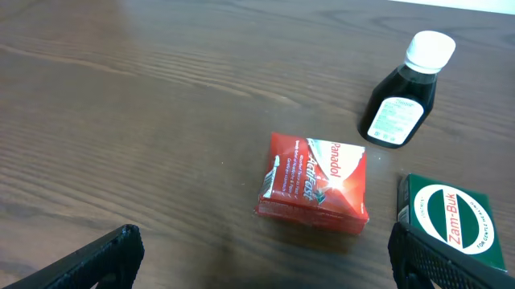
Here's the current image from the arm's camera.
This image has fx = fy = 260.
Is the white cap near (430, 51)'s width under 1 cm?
No.
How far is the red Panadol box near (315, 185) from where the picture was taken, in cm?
I'd say 20.4 cm.
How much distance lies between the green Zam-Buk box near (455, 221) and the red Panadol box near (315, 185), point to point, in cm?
Around 10.7 cm.
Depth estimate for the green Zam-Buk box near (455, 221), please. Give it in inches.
Looks like 7.7 in.
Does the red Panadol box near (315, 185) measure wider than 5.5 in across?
No.
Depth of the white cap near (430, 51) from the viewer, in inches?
Roughly 7.7 in from the viewpoint.
